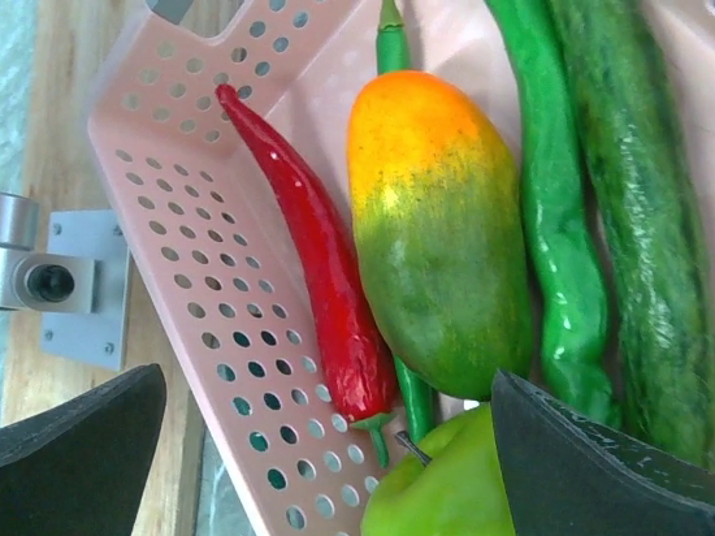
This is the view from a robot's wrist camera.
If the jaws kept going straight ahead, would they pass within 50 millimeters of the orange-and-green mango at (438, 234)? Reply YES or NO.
YES
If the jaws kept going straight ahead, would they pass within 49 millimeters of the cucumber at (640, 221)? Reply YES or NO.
NO
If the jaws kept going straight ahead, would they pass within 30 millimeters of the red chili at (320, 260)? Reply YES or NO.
NO
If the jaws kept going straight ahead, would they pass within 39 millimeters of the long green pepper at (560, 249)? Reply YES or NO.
NO
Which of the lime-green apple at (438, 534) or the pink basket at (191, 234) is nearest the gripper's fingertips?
The lime-green apple
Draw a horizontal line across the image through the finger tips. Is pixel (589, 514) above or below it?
Below
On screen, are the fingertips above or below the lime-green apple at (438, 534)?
Above
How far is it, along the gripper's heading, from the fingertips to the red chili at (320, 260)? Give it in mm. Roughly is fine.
95 millimeters
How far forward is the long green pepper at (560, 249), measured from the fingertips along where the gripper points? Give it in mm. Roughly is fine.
61 millimeters
